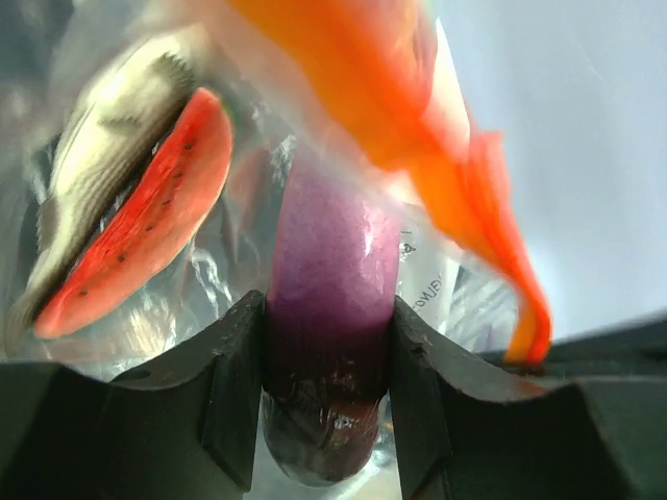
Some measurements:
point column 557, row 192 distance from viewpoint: 53.8 centimeters
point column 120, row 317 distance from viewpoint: 32.3 centimeters
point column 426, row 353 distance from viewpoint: 9.4 centimeters
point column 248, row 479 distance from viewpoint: 11.8 centimeters
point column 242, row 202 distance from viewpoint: 37.9 centimeters
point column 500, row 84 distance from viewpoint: 52.9 centimeters
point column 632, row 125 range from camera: 44.5 centimeters
